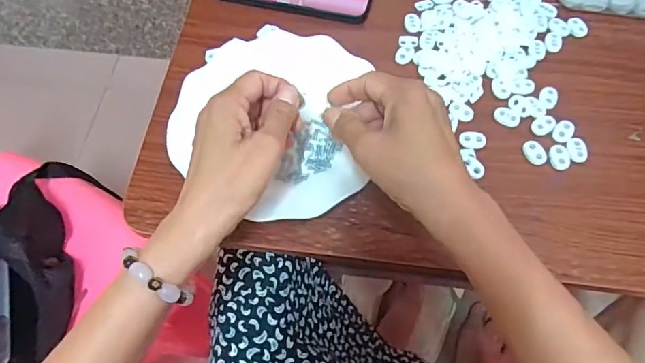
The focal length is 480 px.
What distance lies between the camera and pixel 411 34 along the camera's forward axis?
48.0 centimetres

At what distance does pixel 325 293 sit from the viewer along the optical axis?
58.7cm

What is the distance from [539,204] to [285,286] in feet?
0.843

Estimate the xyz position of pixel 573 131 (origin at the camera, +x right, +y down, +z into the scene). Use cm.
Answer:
(21.9, -4.4, 42.4)

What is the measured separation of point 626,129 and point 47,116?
43.18 inches

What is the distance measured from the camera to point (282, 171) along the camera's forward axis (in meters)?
0.414

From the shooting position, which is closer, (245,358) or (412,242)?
(412,242)

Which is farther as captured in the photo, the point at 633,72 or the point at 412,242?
the point at 633,72

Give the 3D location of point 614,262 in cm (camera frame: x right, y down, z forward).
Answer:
(22.9, 6.3, 38.4)

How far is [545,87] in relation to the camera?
1.452 feet

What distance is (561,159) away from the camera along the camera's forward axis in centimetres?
41.4

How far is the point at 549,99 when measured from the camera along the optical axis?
437mm

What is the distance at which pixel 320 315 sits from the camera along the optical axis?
564mm

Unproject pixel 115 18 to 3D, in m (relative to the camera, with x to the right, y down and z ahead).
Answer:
(-0.532, -0.420, 1.218)

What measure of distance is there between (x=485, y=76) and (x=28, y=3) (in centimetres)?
130.6

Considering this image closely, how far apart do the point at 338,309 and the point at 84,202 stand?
38.7 centimetres

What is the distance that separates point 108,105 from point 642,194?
1053mm

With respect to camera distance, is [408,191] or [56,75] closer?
[408,191]

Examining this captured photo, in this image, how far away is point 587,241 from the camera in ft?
1.281

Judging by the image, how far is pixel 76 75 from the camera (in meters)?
1.093

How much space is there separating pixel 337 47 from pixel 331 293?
1.004 feet

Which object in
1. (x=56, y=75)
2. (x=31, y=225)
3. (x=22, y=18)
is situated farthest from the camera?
(x=22, y=18)

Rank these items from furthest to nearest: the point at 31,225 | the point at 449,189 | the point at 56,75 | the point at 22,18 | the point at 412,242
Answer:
the point at 22,18
the point at 56,75
the point at 31,225
the point at 412,242
the point at 449,189
